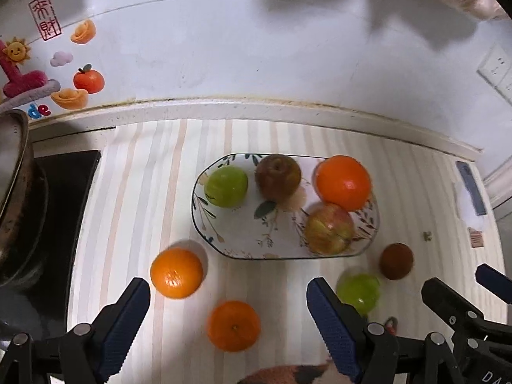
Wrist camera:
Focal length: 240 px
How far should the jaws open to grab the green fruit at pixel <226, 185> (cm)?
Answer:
5.4 cm.
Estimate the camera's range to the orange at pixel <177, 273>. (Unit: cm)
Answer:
26.0 cm.
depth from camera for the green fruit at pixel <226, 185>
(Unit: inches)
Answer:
11.7 in.
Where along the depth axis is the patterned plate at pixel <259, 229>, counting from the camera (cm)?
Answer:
32.4 cm.
